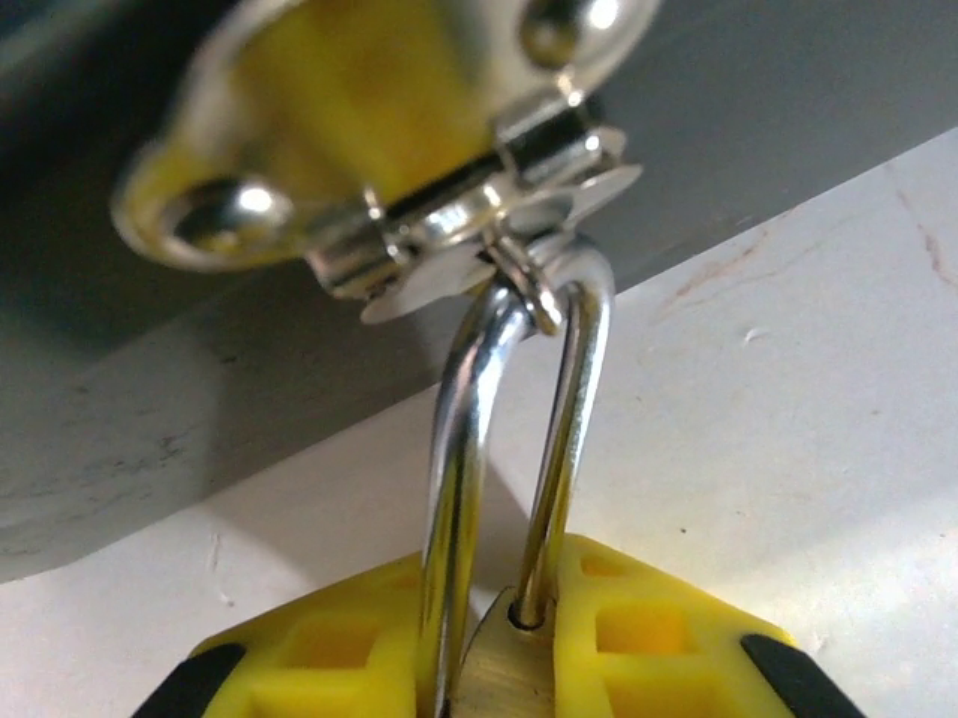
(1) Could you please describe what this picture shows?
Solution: A close view shows yellow gripper fingers around a brass-coloured padlock whose shiny shackle passes through a metal latch on a grey surface, with a pale, marked surface behind.
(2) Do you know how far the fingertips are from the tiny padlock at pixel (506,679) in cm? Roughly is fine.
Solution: Measured at the fingertips, my distance to the tiny padlock at pixel (506,679) is 2 cm.
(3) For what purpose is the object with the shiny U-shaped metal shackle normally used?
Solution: It is normally used to secure something against being opened without a key or code.
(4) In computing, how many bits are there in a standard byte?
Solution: Eight bits
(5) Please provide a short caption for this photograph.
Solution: Padlock held by yellow gripper fingers
